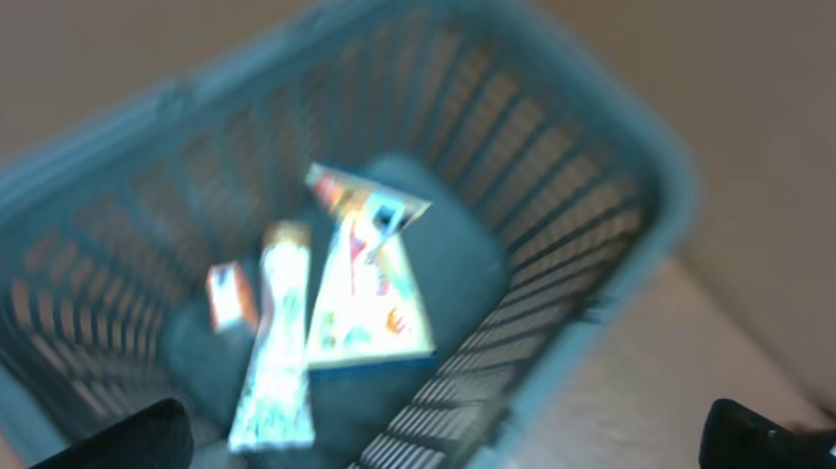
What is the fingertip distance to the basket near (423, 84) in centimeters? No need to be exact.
44
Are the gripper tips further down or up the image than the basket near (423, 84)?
down
